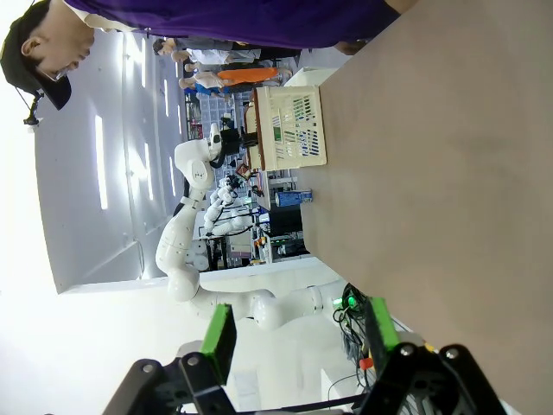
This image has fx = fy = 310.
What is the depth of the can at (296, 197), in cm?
106.8
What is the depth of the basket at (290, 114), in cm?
88.4
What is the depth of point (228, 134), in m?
1.00
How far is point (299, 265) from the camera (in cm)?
196.3
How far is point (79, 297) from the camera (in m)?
1.77
